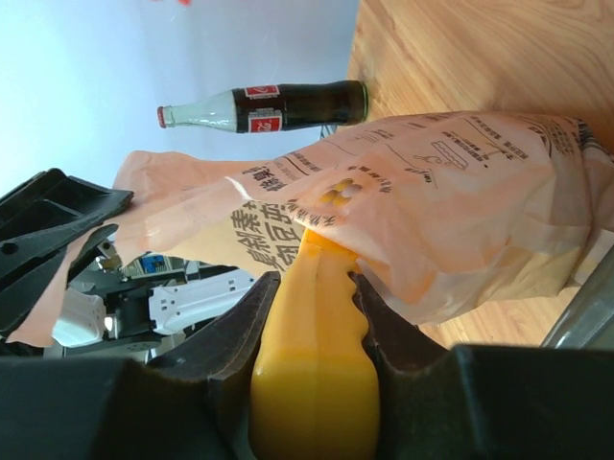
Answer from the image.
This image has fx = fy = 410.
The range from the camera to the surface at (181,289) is 24 inches.
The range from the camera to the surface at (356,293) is 5 inches.
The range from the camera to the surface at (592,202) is 9 inches.
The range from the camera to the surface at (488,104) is 13 inches.
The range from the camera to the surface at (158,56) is 24 inches.
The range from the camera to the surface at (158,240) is 9 inches.
